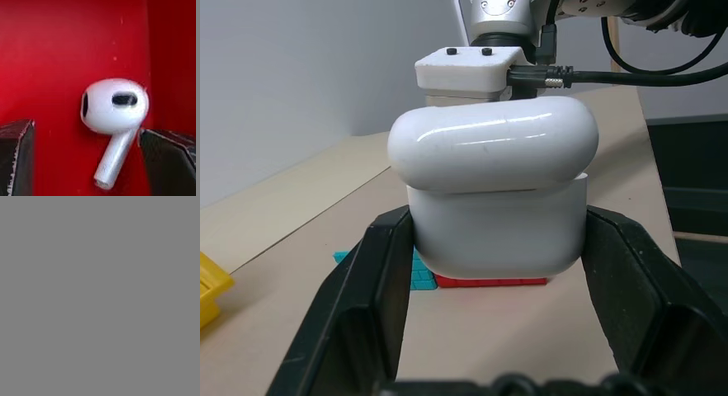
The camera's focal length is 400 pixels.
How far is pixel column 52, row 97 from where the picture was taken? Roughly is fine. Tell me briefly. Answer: That's 11 centimetres.
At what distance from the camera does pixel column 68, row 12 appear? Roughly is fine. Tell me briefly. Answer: Somewhere near 11 centimetres.
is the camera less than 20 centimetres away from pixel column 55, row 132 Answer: Yep.
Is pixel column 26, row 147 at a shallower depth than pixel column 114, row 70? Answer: Yep.
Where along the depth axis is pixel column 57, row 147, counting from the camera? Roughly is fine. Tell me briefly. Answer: 11 centimetres or so.
